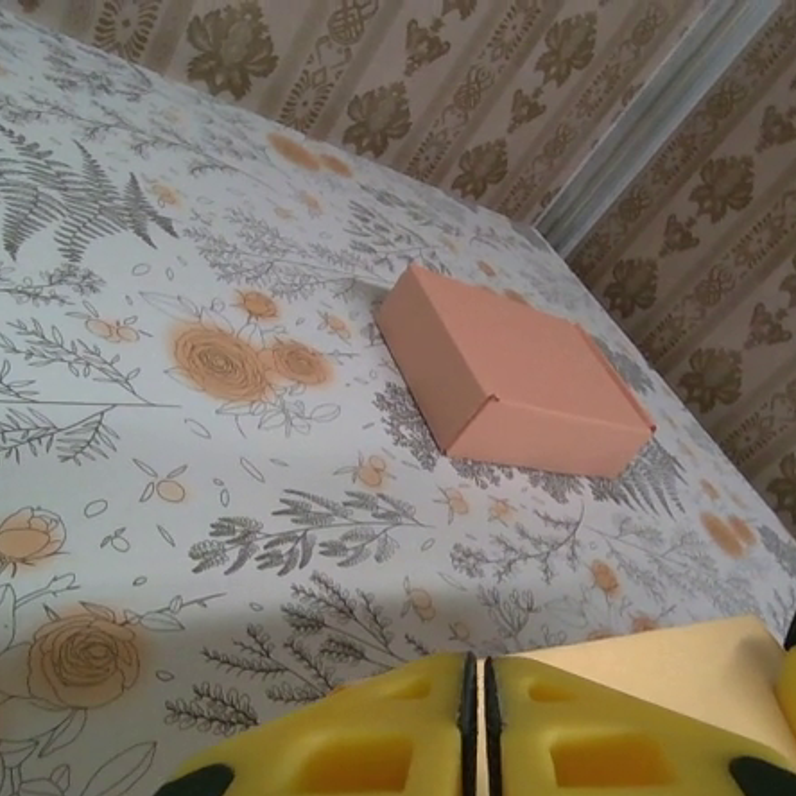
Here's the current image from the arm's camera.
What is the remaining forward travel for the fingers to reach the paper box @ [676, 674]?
~47 millimetres

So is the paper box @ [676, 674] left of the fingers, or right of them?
right

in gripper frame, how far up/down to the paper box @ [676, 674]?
45 millimetres down

